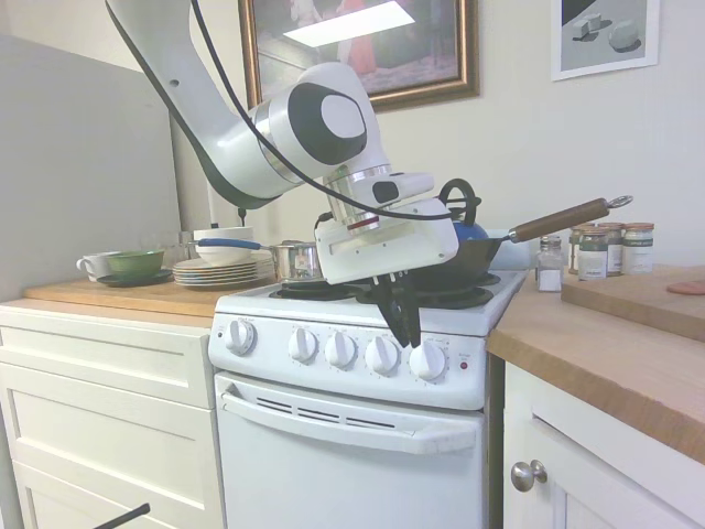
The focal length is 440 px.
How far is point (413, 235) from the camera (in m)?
0.489
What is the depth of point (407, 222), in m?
0.493
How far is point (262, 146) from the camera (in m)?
0.434
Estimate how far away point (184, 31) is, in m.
0.438
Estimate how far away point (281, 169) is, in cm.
44.1
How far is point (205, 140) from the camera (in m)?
0.469
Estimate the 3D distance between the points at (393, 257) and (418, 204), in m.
0.076
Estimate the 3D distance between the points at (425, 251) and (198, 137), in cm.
27.5
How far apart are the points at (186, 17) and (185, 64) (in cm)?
4.3
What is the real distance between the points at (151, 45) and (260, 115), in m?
0.116
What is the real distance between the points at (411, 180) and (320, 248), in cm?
17.6
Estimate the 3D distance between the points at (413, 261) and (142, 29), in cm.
35.1
